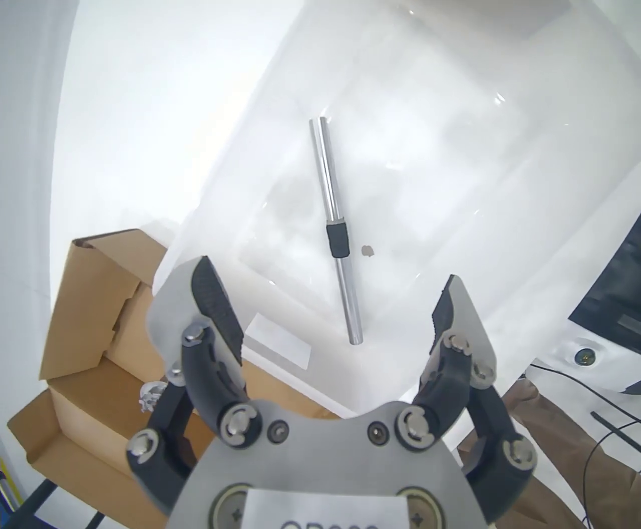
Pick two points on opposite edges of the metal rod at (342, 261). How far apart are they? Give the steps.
Physical size ≈ 22.5 cm
Edges: (317, 119), (357, 344)
Apparent size = √((357 − 317)² + (344 − 119)²) = 229 px
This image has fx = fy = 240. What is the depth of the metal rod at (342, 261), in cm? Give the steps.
Depth = focal length × physical size ÷ apparent size = 240 × 22.5 ÷ 229 = 23.6 cm
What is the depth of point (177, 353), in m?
0.081
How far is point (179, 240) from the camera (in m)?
0.173
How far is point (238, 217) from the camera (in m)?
0.236
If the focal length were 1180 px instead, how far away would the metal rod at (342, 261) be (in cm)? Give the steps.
Depth = focal length × physical size ÷ apparent size = 1180 × 22.5 ÷ 229 = 115.9 cm
